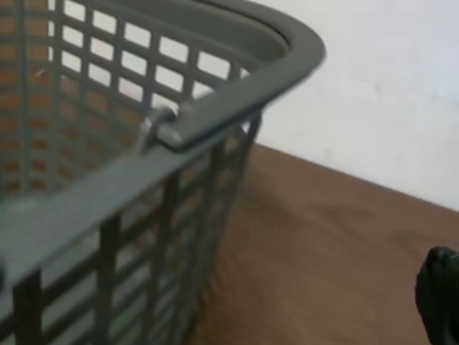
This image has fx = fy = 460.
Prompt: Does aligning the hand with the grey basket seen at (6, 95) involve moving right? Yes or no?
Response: no

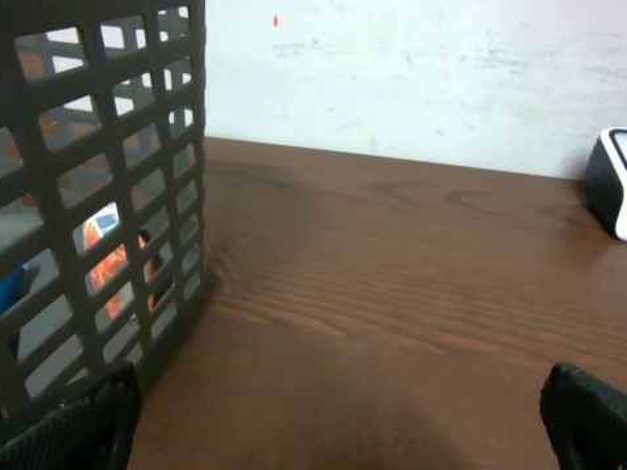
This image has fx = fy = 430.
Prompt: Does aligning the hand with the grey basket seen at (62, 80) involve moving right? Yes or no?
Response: no

